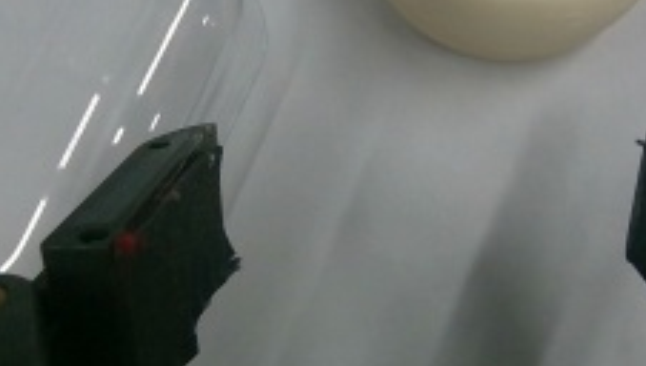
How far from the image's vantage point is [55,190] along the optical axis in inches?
5.90

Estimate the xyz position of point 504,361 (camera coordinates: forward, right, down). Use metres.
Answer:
(0.130, 0.038, 0.038)

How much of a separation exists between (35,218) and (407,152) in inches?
3.43

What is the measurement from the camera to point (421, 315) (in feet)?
0.44

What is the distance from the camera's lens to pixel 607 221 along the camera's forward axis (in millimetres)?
130

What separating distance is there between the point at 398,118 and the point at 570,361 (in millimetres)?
64

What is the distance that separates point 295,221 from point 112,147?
0.05 meters

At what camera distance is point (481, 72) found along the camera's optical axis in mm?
138

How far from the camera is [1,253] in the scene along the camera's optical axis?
0.491 feet

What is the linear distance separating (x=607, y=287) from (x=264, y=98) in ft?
0.28

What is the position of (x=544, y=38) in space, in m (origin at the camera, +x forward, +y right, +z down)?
(0.114, 0.042, -0.028)

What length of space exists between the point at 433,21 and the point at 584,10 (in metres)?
0.03

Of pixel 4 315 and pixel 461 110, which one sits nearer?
pixel 4 315

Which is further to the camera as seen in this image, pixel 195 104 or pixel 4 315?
pixel 195 104

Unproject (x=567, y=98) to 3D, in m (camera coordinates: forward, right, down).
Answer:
(0.135, 0.055, -0.019)

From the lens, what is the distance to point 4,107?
0.15 meters

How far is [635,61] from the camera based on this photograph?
13.3 centimetres

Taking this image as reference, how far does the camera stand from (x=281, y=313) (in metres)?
0.14

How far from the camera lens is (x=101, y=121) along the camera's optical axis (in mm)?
150

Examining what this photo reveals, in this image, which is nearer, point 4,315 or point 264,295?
point 4,315

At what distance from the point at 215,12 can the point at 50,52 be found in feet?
0.14
